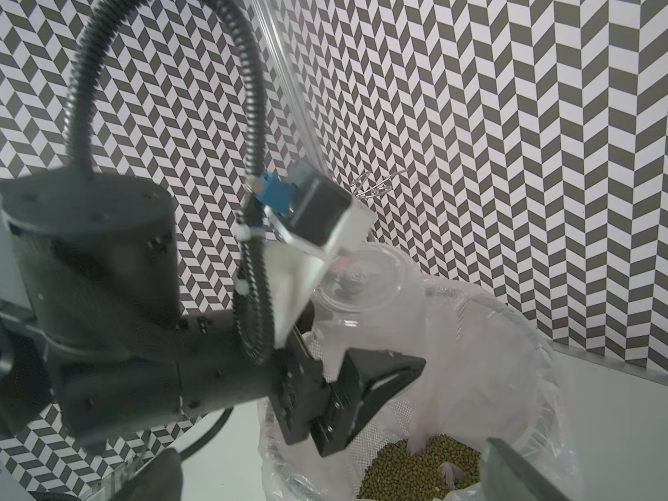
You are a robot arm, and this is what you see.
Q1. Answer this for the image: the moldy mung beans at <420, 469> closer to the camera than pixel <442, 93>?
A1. Yes

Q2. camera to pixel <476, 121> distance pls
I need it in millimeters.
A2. 511 mm

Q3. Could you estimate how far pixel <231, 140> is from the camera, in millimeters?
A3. 744 mm

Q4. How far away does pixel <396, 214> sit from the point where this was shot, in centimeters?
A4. 73.9 cm

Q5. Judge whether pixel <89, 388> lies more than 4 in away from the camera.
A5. Yes

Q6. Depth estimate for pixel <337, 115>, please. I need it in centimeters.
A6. 74.3 cm

